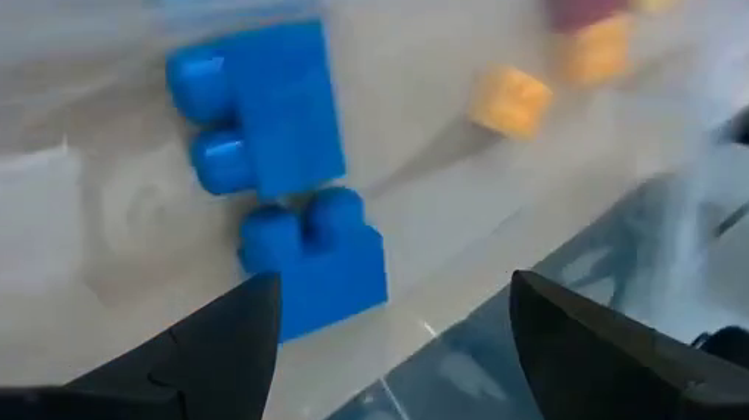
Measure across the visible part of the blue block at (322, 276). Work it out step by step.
Actual size: about 5.5 cm
Edge pixels: (298, 217), (340, 320)
Size in pixels = sqrt((340 - 298)^2 + (320 - 217)^2) = 111 px
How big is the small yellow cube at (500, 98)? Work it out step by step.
Actual size: about 3.7 cm
Edge pixels: (478, 89), (542, 115)
Size in pixels = sqrt((542 - 478)^2 + (115 - 89)^2) = 69 px
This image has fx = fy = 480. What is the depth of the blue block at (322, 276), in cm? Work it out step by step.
Distance from the camera = focal length * actual size / size in pixels = 480 * 5.5 / 111 = 23.8 cm
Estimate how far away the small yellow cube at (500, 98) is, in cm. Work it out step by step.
Distance from the camera = focal length * actual size / size in pixels = 480 * 3.7 / 69 = 25.7 cm
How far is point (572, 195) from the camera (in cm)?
33.5
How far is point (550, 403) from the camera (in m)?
0.089
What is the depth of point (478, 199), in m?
0.295
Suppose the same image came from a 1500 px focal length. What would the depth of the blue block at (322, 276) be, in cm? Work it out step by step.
Distance from the camera = focal length * actual size / size in pixels = 1500 * 5.5 / 111 = 74.3 cm
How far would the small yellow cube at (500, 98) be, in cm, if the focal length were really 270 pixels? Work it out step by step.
Distance from the camera = focal length * actual size / size in pixels = 270 * 3.7 / 69 = 14.5 cm
